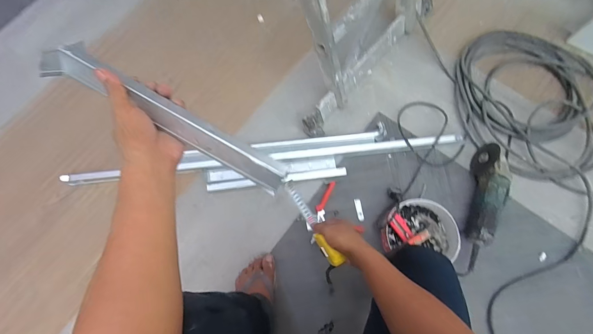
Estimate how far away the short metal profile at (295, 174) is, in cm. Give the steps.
Endpoints: (206, 182), (345, 167)
Actual span ≈ 39.7 cm
Apparent span = sqrt((345 - 206)^2 + (182 - 167)^2) = 140 px
Focal length ≈ 310 px
Depth = focal length * actual span / apparent span = 310 * 39.7 / 140 = 87.9 cm
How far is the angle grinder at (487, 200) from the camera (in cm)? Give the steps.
Endpoints: (481, 145), (470, 272)
Actual span ≈ 33.6 cm
Apparent span = sqrt((481 - 470)^2 + (272 - 145)^2) = 127 px
Depth = focal length * actual span / apparent span = 310 * 33.6 / 127 = 82.0 cm
